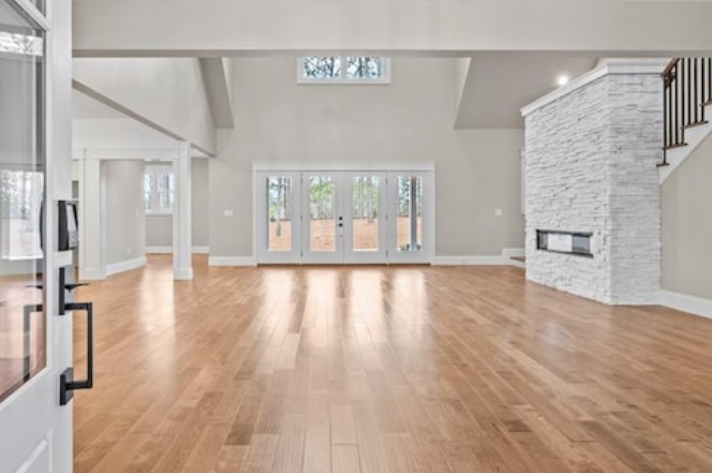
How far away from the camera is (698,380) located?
3630 millimetres

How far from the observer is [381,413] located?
9.71 feet

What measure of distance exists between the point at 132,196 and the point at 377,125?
5335 mm

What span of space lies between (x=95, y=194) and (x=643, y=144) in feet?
26.8

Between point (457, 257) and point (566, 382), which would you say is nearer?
point (566, 382)

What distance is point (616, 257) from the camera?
21.3 feet

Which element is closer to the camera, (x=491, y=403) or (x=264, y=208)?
(x=491, y=403)

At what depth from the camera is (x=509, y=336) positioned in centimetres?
487

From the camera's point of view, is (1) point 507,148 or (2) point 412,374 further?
(1) point 507,148

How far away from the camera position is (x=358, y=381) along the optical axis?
351 centimetres

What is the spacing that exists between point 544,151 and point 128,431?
23.9 feet

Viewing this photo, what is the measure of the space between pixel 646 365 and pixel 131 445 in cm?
349

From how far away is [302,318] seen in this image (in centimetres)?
563

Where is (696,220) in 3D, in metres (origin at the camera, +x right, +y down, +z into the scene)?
(3.65, -0.18, 5.88)

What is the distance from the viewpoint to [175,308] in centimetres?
619

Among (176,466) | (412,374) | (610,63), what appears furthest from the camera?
(610,63)

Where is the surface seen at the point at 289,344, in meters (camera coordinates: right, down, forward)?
(-0.56, 0.91, 4.46)

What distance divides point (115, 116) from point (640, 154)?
25.3 feet

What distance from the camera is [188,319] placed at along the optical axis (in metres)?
5.49

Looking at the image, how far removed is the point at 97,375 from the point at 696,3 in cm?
520

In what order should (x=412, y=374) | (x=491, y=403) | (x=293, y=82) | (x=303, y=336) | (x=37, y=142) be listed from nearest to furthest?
1. (x=37, y=142)
2. (x=491, y=403)
3. (x=412, y=374)
4. (x=303, y=336)
5. (x=293, y=82)

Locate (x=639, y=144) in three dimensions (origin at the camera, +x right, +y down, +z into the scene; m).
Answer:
(3.35, -1.10, 6.43)

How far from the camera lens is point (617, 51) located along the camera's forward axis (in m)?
4.29
